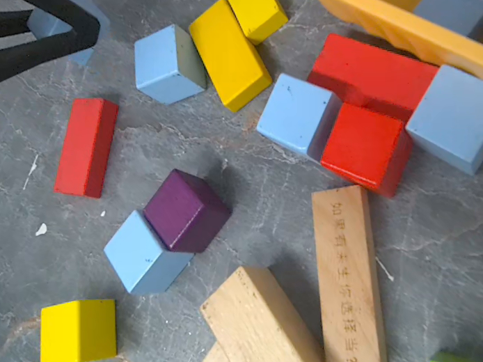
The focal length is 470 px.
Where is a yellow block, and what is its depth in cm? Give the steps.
Pixel: (234, 66)
Edge pixels: (206, 68), (250, 42)
Size in pixels = sqrt((250 - 206)^2 + (68 - 42)^2) = 51 px
Physical size ≈ 2.9 cm
Depth = focal length * physical size / size in pixels = 470 * 2.9 / 51 = 26.7 cm
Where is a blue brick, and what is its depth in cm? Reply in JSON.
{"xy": [462, 113], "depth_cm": 18.8}
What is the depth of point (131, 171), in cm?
30.0
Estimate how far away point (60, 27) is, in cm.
26.9
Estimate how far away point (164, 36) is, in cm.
27.1
